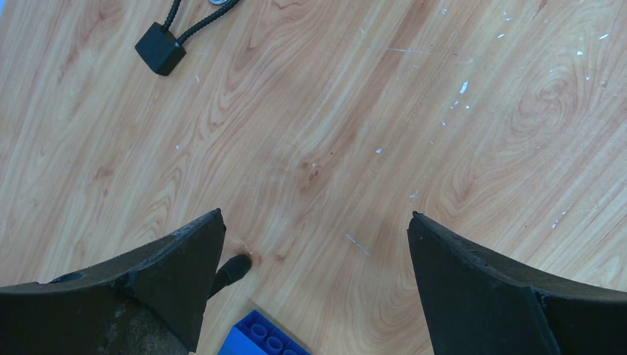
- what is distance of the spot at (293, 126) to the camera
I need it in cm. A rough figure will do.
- 25cm
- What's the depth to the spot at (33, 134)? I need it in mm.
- 360mm
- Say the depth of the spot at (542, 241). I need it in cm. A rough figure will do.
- 20cm
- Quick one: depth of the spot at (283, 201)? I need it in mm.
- 259mm
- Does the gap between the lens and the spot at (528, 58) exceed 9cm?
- yes
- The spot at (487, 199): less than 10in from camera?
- yes
